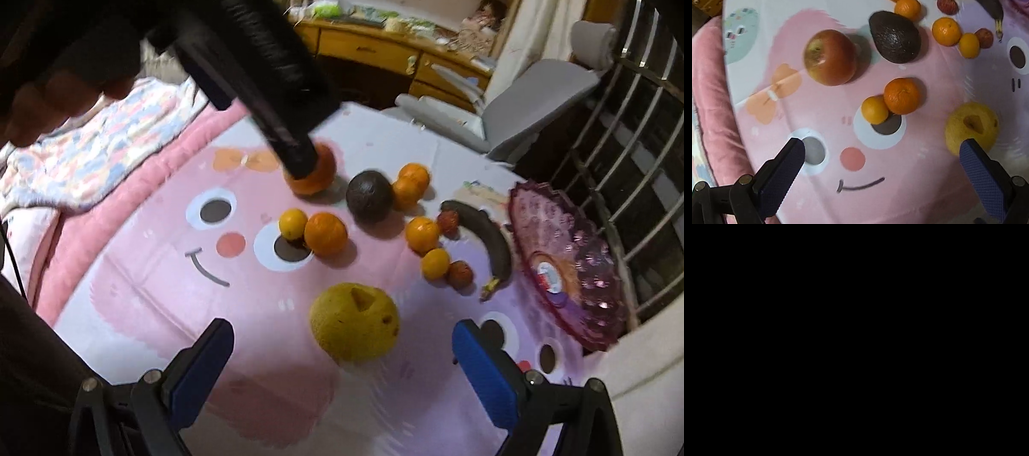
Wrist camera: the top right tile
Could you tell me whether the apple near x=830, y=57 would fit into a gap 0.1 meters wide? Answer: yes
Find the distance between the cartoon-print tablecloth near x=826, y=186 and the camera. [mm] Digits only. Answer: 230
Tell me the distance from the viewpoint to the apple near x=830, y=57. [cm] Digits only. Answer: 20.1
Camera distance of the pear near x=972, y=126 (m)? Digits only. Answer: 0.195
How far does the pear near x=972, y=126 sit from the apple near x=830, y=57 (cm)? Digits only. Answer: 17.7
